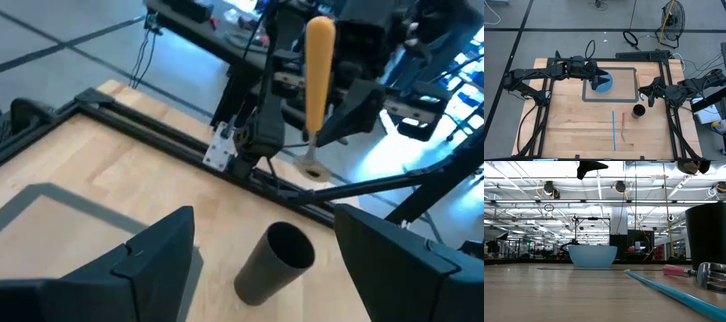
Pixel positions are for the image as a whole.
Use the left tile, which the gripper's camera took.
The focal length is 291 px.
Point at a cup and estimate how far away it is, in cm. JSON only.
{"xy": [273, 259], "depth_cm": 37.4}
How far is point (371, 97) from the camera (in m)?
0.271
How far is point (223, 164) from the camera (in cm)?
64.7
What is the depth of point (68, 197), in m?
0.454
